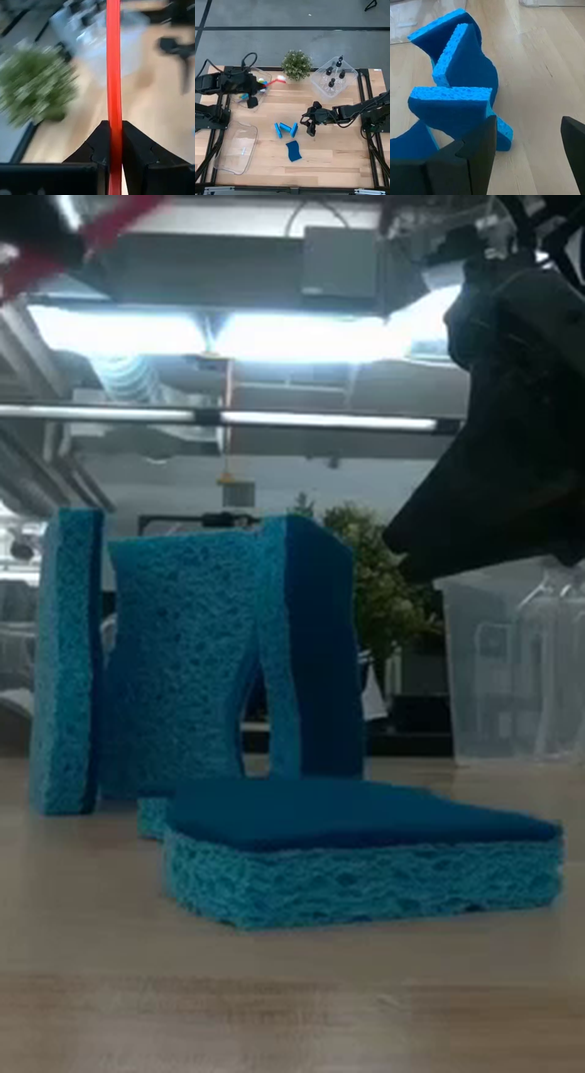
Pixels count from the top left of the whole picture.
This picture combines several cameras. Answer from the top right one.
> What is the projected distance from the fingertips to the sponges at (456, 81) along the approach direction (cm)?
5.5 centimeters
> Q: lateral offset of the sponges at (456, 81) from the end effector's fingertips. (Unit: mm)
left by 61 millimeters
